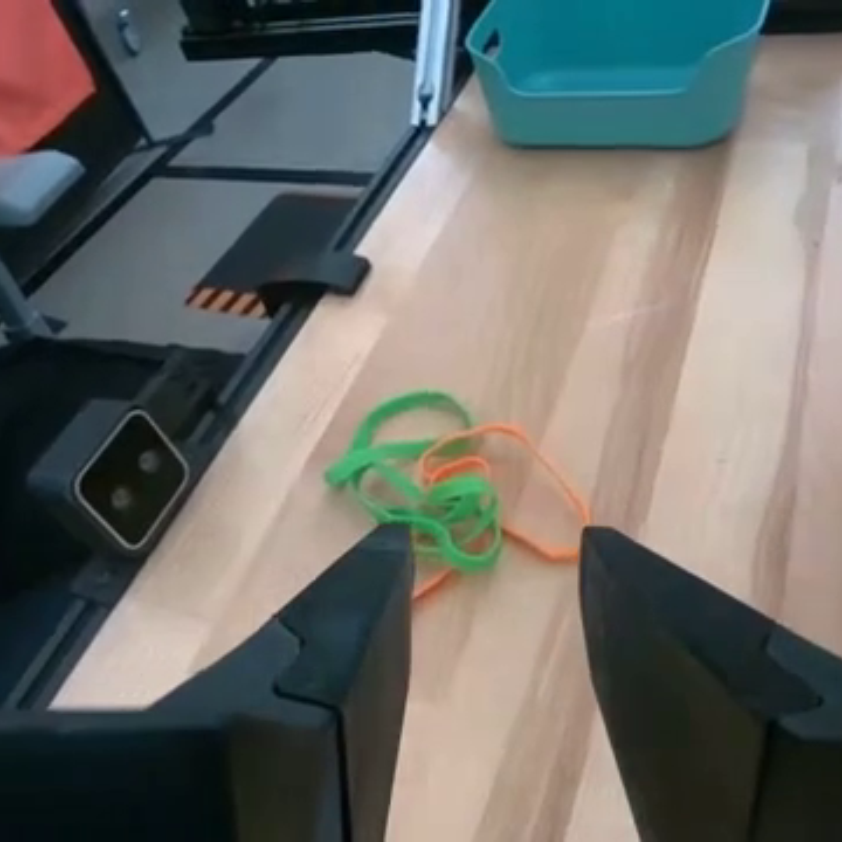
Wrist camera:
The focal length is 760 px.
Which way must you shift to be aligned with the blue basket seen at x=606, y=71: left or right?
right
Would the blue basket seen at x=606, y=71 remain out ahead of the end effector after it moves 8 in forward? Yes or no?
yes
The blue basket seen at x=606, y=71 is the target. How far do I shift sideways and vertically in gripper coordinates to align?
3.9 in right, 3.8 in up
